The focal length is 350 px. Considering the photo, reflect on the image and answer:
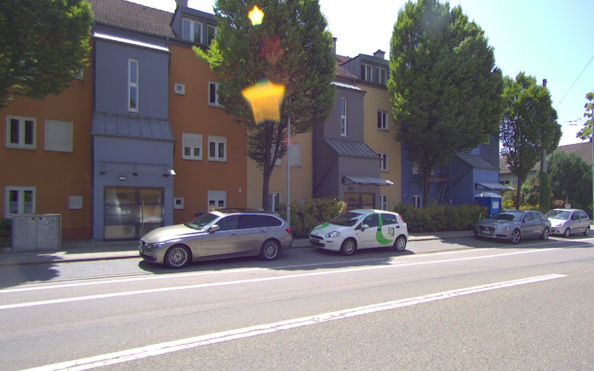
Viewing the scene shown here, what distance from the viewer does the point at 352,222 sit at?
40.5ft

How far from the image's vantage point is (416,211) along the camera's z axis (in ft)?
62.9

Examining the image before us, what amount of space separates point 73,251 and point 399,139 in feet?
57.7

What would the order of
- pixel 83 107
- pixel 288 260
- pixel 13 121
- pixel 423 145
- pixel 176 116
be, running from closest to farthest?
pixel 288 260 → pixel 13 121 → pixel 83 107 → pixel 176 116 → pixel 423 145

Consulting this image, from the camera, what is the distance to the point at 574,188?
107 ft

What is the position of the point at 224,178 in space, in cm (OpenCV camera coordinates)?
(-376, -32, 1834)

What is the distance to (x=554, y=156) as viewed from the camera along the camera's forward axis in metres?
34.5

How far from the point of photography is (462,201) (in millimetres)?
21375

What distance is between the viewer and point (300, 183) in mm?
20586

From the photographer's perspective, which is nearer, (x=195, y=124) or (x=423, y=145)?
(x=195, y=124)

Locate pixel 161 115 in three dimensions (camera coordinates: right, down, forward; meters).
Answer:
(-6.08, -2.99, 15.93)

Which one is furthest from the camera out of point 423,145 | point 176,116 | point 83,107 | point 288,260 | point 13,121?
point 423,145

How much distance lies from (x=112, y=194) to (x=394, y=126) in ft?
53.8

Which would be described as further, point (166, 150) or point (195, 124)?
point (195, 124)

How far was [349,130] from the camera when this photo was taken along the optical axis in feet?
69.0

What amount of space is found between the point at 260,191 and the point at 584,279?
1229 cm

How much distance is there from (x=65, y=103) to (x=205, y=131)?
593 centimetres

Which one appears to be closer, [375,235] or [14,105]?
[375,235]

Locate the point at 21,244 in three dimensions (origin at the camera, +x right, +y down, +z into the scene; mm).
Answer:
(-8301, 1703, 10614)

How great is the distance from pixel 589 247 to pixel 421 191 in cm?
1054

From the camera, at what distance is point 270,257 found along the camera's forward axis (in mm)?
10832

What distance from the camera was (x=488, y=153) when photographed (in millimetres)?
29434

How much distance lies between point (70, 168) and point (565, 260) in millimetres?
17912
